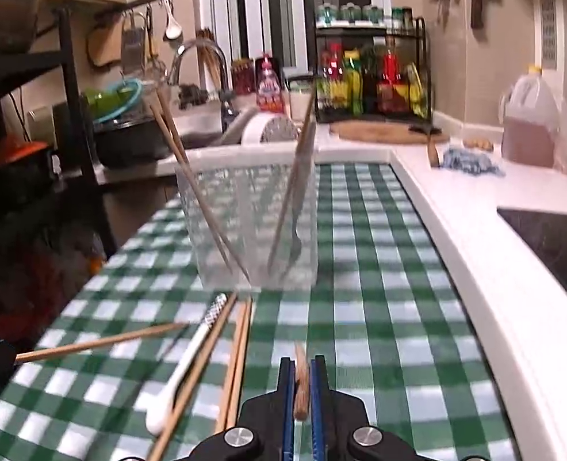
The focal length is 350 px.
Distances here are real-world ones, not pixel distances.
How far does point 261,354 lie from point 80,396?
0.604 feet

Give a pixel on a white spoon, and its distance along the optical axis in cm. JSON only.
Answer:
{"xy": [179, 368], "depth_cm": 28.9}

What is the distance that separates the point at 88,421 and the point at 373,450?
0.930 feet

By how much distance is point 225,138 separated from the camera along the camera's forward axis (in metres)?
1.087

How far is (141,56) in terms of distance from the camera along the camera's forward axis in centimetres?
130.7

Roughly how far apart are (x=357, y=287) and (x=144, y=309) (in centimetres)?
25.2

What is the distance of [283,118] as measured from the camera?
1.042m

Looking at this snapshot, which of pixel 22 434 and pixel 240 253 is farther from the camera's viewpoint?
pixel 240 253

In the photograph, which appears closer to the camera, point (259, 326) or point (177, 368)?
point (177, 368)

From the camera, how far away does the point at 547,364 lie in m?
0.189

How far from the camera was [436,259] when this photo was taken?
0.434 metres

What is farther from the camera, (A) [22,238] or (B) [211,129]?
(B) [211,129]

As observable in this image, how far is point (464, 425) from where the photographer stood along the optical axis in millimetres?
212

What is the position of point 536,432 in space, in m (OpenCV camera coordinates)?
(0.158, 0.120, 0.151)

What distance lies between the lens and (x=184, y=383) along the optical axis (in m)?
0.281

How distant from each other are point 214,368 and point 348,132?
786 millimetres

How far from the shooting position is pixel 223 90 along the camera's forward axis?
122.0 cm

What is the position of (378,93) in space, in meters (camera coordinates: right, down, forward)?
(0.324, -0.491, 1.151)
